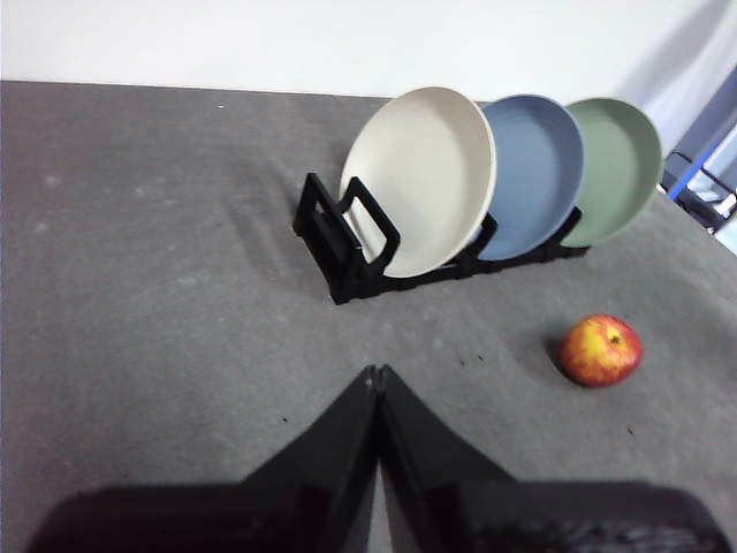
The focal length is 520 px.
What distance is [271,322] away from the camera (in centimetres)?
49.5

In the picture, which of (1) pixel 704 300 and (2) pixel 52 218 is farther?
(1) pixel 704 300

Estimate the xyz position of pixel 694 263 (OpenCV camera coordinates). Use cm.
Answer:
(49.9, -2.3, 82.6)

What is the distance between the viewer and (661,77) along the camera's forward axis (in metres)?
1.307

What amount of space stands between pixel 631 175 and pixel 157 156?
1.902 feet

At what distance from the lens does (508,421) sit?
1.619 ft

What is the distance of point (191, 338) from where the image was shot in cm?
45.6

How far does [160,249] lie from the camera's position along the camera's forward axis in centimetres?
51.7

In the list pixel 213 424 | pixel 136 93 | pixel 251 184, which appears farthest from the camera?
pixel 136 93

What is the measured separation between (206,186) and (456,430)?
0.388 meters

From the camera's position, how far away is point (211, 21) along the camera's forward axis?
2.307 ft

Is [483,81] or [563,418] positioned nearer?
[563,418]

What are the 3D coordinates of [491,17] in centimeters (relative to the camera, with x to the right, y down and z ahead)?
(19.8, -45.2, 91.4)

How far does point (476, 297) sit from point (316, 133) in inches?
13.71

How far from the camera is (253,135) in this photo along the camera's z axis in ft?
2.333

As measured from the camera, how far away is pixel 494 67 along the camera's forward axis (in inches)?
39.59

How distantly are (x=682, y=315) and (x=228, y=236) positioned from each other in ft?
1.968
